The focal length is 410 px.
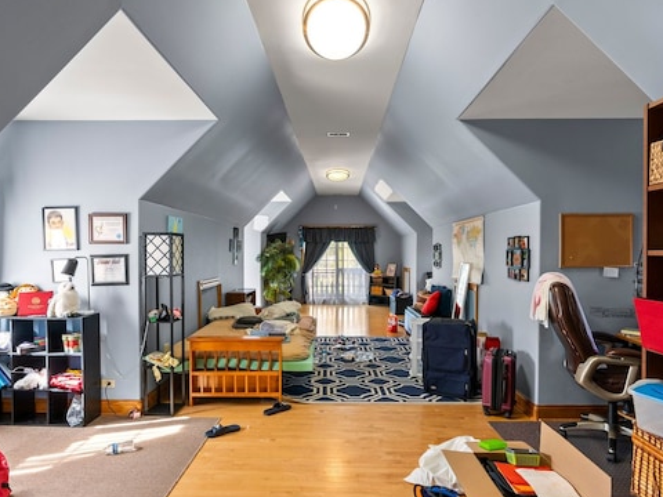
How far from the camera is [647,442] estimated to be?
50.0 inches

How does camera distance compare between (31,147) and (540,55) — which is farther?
(31,147)

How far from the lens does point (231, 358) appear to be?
13.2 ft

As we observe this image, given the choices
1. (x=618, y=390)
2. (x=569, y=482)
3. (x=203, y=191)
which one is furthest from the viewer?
(x=203, y=191)

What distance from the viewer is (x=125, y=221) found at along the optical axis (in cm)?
361

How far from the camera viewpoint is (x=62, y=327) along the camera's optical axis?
3.46 m

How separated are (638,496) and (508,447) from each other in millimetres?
556

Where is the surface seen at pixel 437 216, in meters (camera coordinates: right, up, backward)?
(1.74, 0.53, -6.78)

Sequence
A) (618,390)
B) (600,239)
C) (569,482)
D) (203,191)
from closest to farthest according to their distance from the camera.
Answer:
(569,482)
(618,390)
(600,239)
(203,191)

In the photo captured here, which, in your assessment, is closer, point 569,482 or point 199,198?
point 569,482

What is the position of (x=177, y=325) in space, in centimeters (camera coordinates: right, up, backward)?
(-164, -82, -431)

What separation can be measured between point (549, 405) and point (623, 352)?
3.18 feet

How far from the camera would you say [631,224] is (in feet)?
11.5

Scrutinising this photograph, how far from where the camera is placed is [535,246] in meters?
3.63

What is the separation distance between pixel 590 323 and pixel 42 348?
4.68 meters

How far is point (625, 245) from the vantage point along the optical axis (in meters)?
3.51

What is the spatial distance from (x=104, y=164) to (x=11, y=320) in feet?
4.93

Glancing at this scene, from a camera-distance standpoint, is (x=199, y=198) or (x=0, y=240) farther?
(x=199, y=198)

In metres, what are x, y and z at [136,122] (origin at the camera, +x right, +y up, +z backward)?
(-1.68, 1.08, -3.52)

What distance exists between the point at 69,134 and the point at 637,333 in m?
4.96

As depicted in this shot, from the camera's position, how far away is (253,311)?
230 inches

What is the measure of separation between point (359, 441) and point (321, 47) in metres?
2.78

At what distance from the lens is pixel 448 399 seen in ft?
13.4
